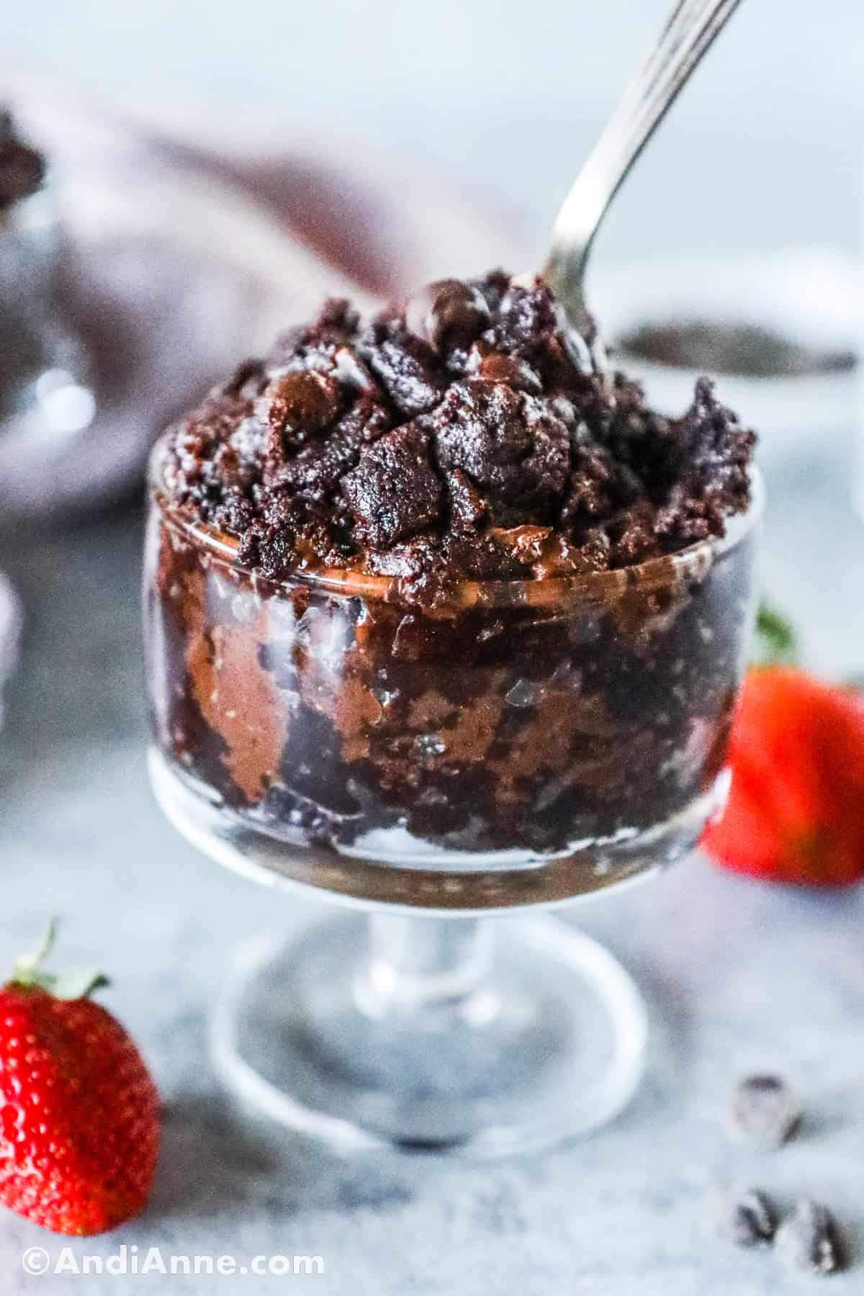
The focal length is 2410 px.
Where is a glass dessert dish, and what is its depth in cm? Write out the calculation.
Location: (441, 818)
Edges: (430, 1145), (456, 585)
Size in pixels = √((456 - 430)² + (1145 - 585)²) = 561 px
Actual size ≈ 7.7 cm
Distance = focal length · actual size / size in pixels = 2410 · 7.7 / 561 = 33.1 cm
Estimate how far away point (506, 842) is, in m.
0.324
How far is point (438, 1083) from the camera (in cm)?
37.8
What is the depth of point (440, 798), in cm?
31.9
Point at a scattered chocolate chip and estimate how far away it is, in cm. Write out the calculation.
Location: (810, 1239)
Edges: (799, 1202), (820, 1273)
Size in pixels = √((820 - 799)² + (1273 - 1202)²) = 74 px
Actual size ≈ 1.0 cm
Distance = focal length · actual size / size in pixels = 2410 · 1.0 / 74 = 32.6 cm
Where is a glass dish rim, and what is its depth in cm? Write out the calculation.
Location: (469, 587)
Edges: (158, 510), (749, 536)
Size in pixels = √((749 - 158)² + (536 - 510)²) = 592 px
Actual size ≈ 7.7 cm
Distance = focal length · actual size / size in pixels = 2410 · 7.7 / 592 = 31.3 cm
